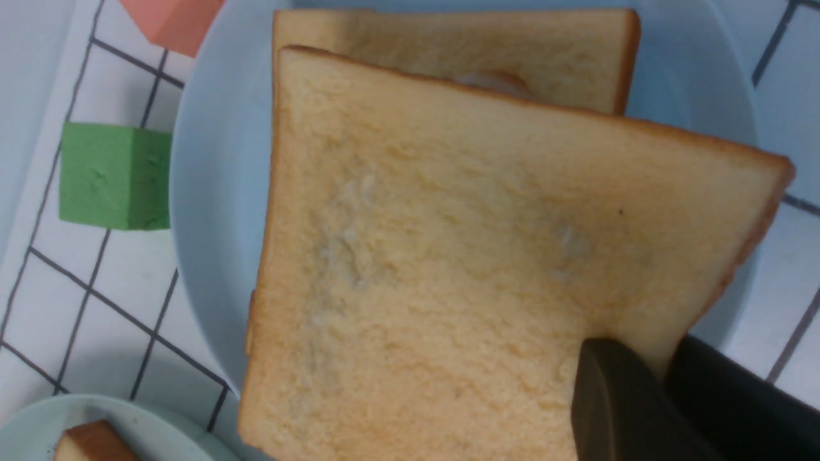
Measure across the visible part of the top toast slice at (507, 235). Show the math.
Actual size ≈ 9.9 cm
Edges: (264, 235), (763, 235)
Size in pixels = 763 − 264 = 499 px
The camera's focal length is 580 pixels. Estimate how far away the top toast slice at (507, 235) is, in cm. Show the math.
Depth = focal length × actual size ÷ size in pixels = 580 × 9.9 ÷ 499 = 11.5 cm
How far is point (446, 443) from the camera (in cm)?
12.2
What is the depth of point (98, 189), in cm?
21.2
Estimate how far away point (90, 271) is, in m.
0.265
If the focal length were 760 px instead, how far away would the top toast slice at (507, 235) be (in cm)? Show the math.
Depth = focal length × actual size ÷ size in pixels = 760 × 9.9 ÷ 499 = 15.1 cm
